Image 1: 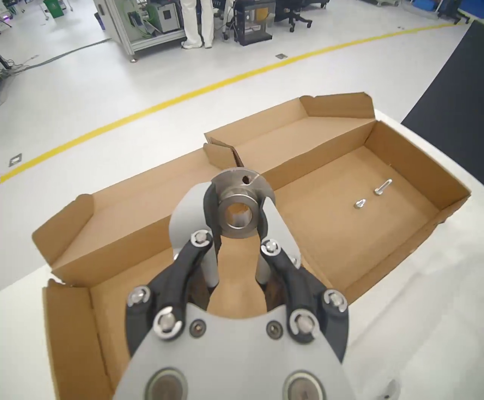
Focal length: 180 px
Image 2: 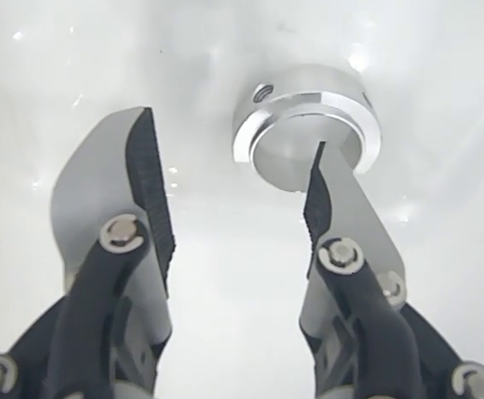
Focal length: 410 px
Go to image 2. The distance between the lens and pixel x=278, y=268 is 0.217m.
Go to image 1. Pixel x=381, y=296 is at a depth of 0.261m.
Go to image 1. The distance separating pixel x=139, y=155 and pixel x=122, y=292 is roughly 1.453m.
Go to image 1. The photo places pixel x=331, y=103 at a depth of 0.449m.
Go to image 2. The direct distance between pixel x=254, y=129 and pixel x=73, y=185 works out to 0.058m.
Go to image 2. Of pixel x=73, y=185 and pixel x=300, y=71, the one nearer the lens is pixel x=73, y=185.
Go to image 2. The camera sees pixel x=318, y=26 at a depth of 0.117m.
